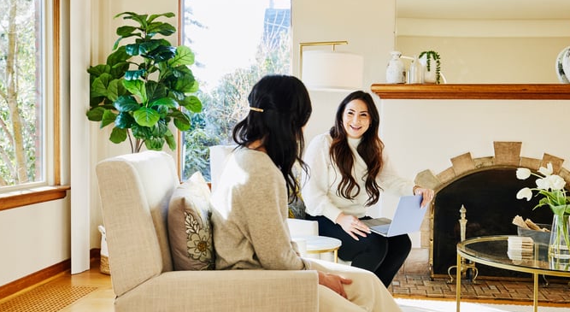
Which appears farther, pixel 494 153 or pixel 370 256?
pixel 494 153

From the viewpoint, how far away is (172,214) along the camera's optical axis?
1.81 meters

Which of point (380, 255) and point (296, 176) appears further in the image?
point (296, 176)

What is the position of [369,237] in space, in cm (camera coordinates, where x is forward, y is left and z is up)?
(289, -43, -41)

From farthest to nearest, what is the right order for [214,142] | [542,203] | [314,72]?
[214,142], [314,72], [542,203]

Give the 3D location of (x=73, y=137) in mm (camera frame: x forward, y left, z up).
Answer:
(4088, 1503, 134)

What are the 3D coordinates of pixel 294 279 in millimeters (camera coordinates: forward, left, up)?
(1672, -28, -361)

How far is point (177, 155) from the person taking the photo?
183 inches

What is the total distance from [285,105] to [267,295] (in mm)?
606

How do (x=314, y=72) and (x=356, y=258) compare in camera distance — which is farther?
(x=314, y=72)

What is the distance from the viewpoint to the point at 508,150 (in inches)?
161

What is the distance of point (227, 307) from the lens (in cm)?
166

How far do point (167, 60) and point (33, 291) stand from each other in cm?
181

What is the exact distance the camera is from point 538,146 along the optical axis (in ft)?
13.3

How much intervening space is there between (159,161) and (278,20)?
273cm

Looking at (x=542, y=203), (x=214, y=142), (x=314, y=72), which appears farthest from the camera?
(x=214, y=142)

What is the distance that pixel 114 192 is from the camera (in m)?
1.68

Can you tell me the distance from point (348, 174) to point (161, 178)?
1262 mm

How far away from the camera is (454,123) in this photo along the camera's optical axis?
415cm

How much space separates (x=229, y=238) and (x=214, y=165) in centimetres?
194

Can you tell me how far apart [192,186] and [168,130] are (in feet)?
7.32

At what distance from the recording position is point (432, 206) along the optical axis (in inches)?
164

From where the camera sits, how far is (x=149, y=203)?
1824mm
